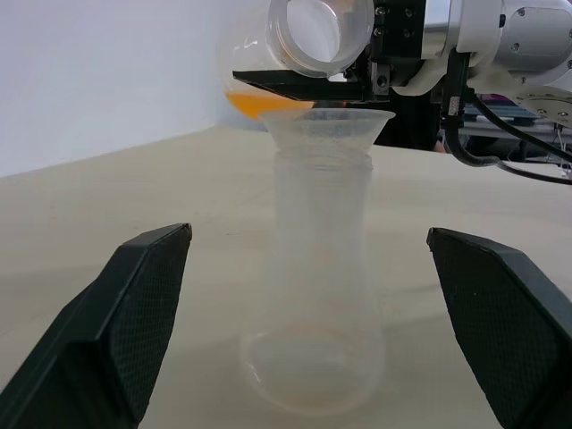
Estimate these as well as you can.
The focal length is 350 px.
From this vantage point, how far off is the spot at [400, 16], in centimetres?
18.3 centimetres
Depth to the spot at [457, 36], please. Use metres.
0.180 metres
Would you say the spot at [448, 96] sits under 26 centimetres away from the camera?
yep
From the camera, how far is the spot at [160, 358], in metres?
0.078 metres
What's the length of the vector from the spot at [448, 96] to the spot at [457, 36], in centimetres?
3.1 centimetres
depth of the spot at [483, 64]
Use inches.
8.0 inches
